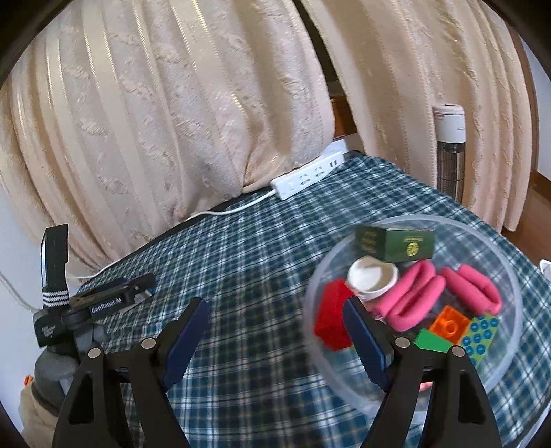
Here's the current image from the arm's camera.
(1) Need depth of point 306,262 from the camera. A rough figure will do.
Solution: 28 centimetres.
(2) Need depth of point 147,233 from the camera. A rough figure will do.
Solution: 58 centimetres.
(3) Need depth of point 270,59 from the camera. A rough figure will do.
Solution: 30 centimetres.
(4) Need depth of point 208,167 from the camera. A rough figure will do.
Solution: 43 centimetres.
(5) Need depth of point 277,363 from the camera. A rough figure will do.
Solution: 19 centimetres.
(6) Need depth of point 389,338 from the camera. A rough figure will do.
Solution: 7 centimetres.
